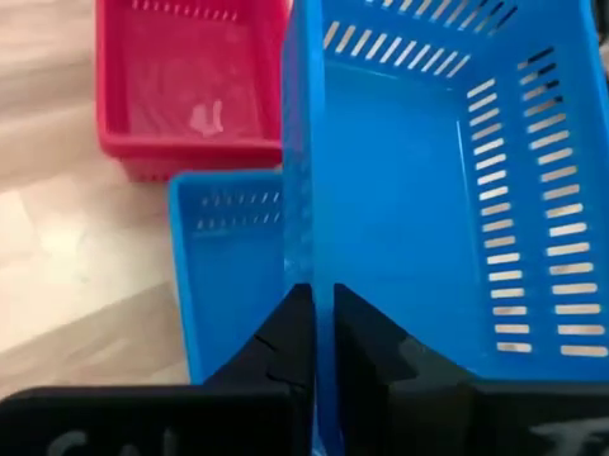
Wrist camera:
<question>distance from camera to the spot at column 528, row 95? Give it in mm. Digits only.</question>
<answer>176</answer>
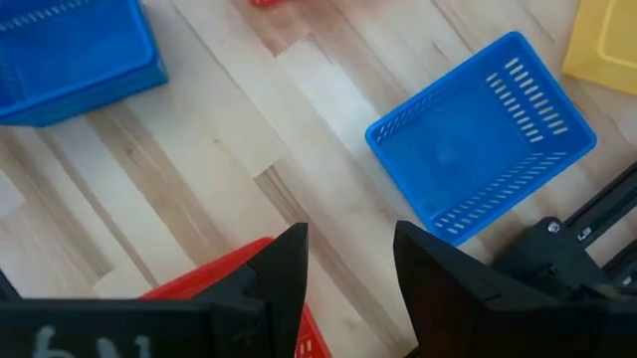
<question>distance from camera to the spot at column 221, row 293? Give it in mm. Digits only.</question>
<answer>62</answer>
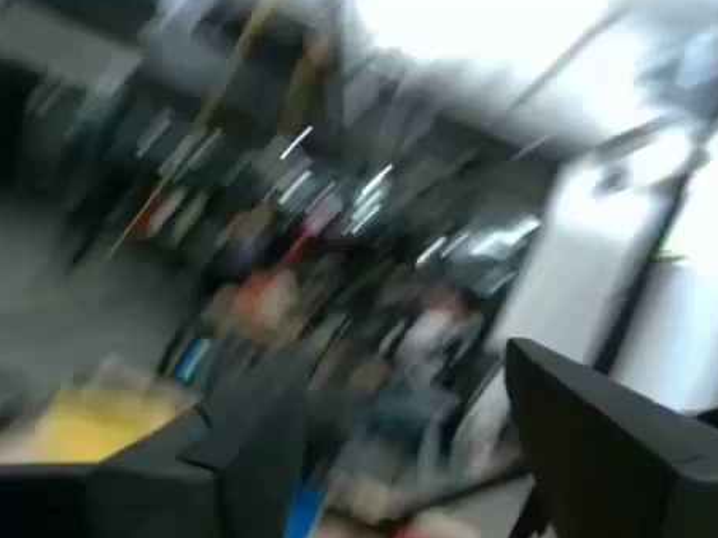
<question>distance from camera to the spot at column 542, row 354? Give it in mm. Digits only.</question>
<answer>96</answer>
